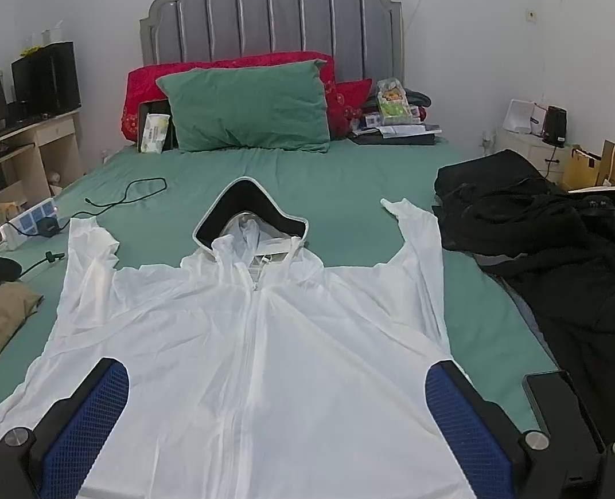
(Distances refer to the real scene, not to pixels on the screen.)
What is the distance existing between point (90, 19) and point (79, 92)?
0.489 m

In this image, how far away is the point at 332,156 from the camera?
1.173 meters

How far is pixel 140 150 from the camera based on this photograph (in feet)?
4.589

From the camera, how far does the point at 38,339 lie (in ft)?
1.380

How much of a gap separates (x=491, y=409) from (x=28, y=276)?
2.630ft

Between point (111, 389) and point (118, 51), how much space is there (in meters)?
2.229

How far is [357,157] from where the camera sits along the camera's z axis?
116.3cm

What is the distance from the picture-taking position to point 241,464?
0.919 ft

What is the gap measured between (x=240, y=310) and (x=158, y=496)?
11.33 inches

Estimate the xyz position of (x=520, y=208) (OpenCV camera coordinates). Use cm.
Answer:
(40.4, -8.1, 58.0)

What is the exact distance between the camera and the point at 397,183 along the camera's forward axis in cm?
94.7

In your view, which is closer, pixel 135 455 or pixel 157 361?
pixel 135 455

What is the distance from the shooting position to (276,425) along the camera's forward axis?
1.074 ft

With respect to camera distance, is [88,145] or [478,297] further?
[88,145]

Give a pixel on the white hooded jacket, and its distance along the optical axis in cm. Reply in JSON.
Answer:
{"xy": [252, 365], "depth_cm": 40.2}

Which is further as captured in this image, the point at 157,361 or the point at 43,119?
the point at 43,119

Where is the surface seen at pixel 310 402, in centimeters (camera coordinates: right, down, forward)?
(0.6, 16.5, 35.7)

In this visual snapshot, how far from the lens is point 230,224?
0.681m
